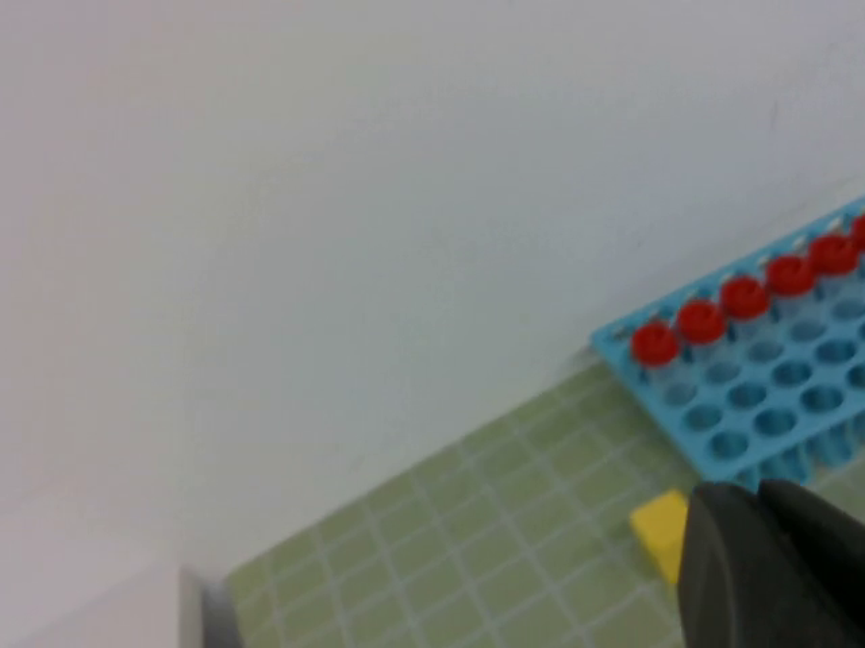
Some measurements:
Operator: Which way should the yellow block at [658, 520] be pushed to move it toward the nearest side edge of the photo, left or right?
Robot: Right
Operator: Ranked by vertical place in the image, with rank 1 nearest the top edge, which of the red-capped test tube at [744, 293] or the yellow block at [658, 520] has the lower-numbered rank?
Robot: The red-capped test tube
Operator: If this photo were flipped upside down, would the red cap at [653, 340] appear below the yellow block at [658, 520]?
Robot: Yes
